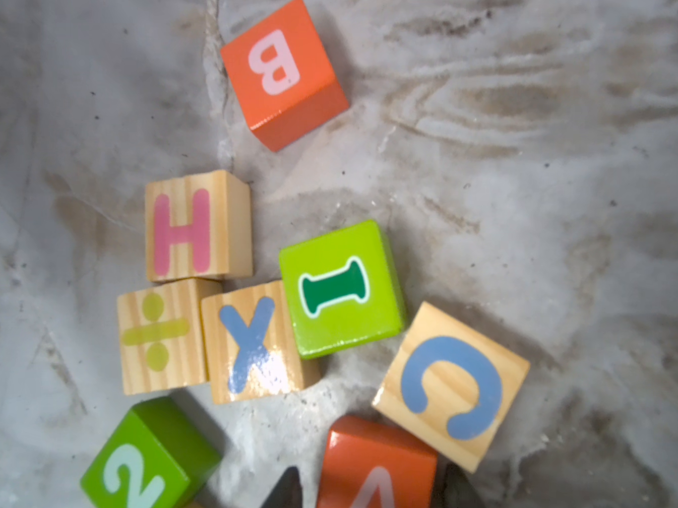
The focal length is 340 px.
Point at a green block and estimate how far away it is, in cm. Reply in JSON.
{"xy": [156, 462], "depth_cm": 10.0}
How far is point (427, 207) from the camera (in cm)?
10.4
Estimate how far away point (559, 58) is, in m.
0.10
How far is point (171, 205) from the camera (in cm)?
10.5
